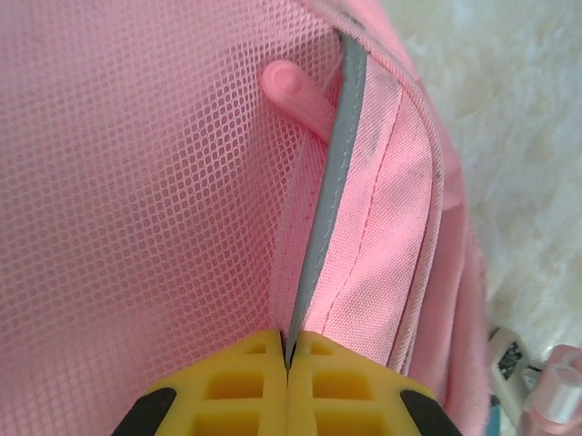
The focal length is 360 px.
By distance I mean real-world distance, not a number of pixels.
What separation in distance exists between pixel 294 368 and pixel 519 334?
12.21 inches

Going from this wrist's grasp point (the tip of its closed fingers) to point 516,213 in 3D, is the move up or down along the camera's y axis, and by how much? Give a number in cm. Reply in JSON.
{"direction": "up", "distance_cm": 4.1}

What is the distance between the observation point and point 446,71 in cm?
24.0

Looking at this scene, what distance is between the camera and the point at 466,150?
10.00 inches

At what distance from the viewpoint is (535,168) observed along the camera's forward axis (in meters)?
0.292

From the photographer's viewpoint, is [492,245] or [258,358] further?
[492,245]

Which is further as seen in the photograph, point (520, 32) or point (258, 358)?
point (520, 32)

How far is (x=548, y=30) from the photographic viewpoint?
0.286m

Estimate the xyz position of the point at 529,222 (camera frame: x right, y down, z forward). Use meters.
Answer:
(0.204, 0.002, 0.295)

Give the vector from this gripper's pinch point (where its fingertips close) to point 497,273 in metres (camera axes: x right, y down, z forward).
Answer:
(0.168, 0.008, 0.188)

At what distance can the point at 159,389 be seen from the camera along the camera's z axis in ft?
0.208

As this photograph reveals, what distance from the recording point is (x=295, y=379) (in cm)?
6.8

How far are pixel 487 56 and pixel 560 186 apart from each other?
14.2 centimetres

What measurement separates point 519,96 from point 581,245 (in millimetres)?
166

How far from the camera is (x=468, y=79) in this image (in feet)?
0.819

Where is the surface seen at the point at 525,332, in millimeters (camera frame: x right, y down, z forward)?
(207, 96, 305)

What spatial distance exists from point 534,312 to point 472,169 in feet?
0.498

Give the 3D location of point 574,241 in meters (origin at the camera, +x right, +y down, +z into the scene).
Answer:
(0.269, 0.019, 0.329)

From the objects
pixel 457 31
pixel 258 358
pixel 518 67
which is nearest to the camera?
pixel 258 358

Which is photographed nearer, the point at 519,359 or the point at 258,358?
the point at 258,358

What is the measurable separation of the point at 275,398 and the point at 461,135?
0.244m

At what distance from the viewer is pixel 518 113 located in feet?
0.910

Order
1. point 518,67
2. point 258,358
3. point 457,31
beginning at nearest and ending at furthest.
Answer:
1. point 258,358
2. point 457,31
3. point 518,67

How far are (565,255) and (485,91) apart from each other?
180 millimetres

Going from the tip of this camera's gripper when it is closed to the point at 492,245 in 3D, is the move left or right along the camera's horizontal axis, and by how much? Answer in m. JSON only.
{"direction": "right", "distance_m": 0.160}

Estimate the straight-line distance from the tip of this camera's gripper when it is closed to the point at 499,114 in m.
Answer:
0.263

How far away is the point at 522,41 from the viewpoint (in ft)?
0.894
